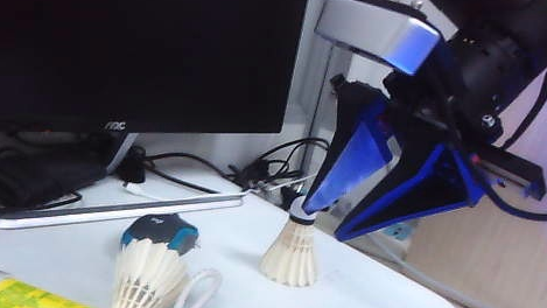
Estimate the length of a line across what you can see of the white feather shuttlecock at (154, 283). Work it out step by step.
True size ≈ 5.2 cm
Endpoints: (115, 268), (179, 293)
Apparent size = √((179 - 115)² + (293 - 268)²) = 69 px
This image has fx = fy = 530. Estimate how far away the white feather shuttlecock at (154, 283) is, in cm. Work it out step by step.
Distance = focal length · true size / apparent size = 530 · 5.2 / 69 = 39.9 cm
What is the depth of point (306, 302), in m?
0.502
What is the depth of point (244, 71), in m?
0.685
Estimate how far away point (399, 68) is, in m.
0.264
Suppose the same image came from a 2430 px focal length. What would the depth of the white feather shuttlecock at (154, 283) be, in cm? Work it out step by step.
Distance = focal length · true size / apparent size = 2430 · 5.2 / 69 = 183.1 cm
